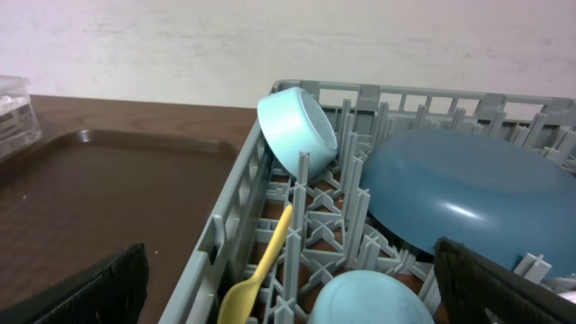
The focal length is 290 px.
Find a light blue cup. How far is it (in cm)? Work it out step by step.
Pixel: (364, 298)
Opposite edges: (318, 297), (418, 297)
Span in pixels = 418 - 318 = 100 px
Actual span: about 5.0 cm
Distance from the camera = focal length * actual span / span in pixels = 290 * 5.0 / 100 = 14.5 cm
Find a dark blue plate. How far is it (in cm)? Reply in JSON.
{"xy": [464, 188], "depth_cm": 23.2}
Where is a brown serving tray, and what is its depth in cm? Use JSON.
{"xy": [106, 190], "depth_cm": 37.2}
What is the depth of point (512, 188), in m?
0.232
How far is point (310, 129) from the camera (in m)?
0.317
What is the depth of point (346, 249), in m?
0.281
